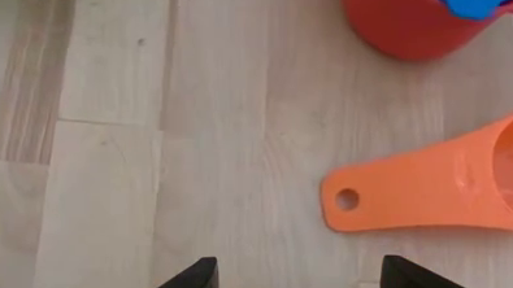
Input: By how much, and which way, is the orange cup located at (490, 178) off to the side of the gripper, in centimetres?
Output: 9.0 centimetres to the right
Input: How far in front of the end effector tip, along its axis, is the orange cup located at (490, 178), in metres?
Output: 0.077 metres
